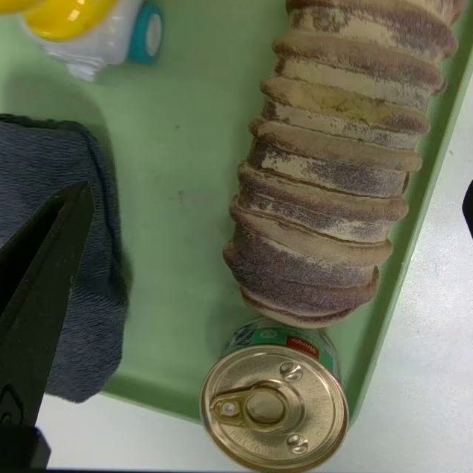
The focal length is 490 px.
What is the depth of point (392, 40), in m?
0.170
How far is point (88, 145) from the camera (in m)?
0.217
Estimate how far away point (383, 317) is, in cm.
23.4
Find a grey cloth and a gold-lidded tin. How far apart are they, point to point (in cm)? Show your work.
Grey cloth: at (33, 156), depth ≈ 19.0 cm
Gold-lidded tin: at (272, 393), depth ≈ 21.5 cm
Offset across the image ≈ 14.0 cm
Depth offset = 21.5 − 19.0 = 2.5 cm
Straight-line distance = √(offset across the image² + depth offset²) = √(14.0² + 2.5²) = 14.2 cm
